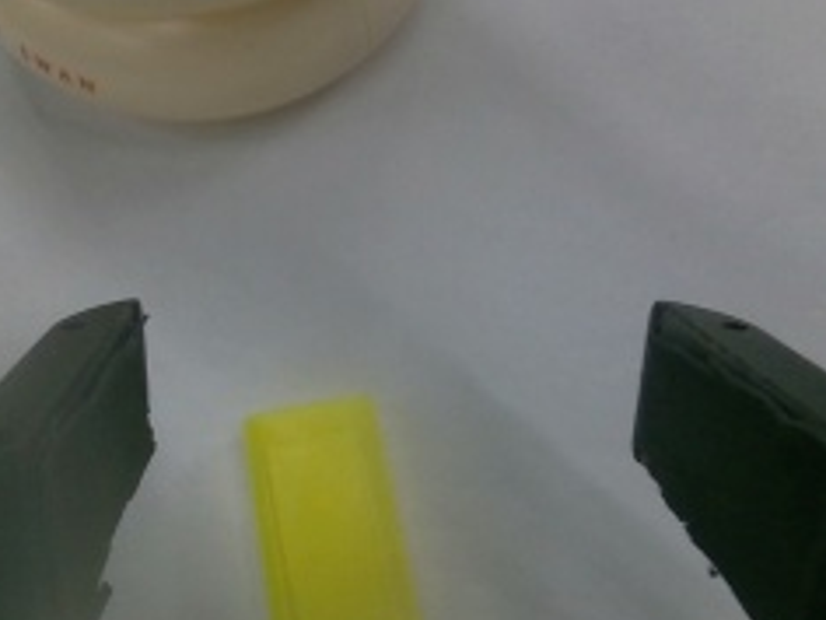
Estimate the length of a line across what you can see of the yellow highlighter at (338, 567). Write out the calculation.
Physical span ≈ 2.4 cm
Endpoints: (269, 582), (402, 555)
Span in the image = sqrt((402 - 269)^2 + (582 - 555)^2) = 136 px
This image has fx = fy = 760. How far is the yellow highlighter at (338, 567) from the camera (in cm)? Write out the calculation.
Distance from the camera = focal length * physical span / span in the image = 760 * 2.4 / 136 = 13.4 cm
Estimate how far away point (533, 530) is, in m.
0.136
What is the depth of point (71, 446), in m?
0.075
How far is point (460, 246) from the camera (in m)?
0.153
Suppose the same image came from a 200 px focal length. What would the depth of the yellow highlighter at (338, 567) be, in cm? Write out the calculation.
Distance from the camera = focal length * physical span / span in the image = 200 * 2.4 / 136 = 3.5 cm
